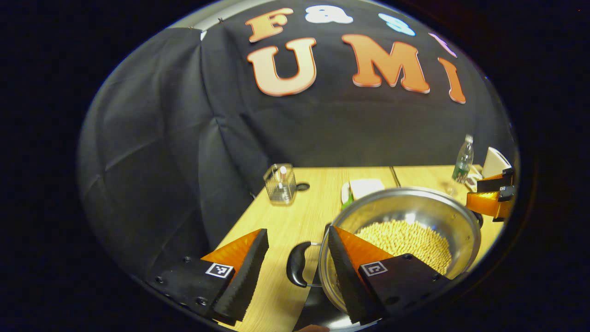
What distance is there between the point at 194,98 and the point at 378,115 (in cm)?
71.4

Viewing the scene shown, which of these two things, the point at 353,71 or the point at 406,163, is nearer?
the point at 353,71

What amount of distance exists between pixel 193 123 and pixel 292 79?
44.4 cm

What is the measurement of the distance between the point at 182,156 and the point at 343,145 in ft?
2.07

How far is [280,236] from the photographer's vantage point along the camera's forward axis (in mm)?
298

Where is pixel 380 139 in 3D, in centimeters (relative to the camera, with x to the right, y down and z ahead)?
(30.2, -11.9, 44.4)

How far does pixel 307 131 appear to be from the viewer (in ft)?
1.66

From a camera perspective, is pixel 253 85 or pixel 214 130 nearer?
pixel 253 85

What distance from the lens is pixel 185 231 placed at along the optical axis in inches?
18.80

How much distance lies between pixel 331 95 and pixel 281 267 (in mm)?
533

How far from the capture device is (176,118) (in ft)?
1.35

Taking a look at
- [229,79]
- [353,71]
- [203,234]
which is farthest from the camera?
[203,234]

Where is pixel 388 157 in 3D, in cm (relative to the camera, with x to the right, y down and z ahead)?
(35.2, -5.0, 46.7)

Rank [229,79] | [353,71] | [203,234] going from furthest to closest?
[203,234], [229,79], [353,71]

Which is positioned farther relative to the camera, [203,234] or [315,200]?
[203,234]

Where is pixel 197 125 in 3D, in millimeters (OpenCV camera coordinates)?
(-413, -209, 503)

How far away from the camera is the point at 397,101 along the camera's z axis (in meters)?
0.35

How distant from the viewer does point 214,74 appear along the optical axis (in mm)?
415

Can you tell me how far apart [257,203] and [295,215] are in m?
0.14

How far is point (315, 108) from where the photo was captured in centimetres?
44.7

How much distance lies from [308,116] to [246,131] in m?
0.26

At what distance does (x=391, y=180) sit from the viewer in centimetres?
39.3

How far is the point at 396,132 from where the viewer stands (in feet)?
1.35
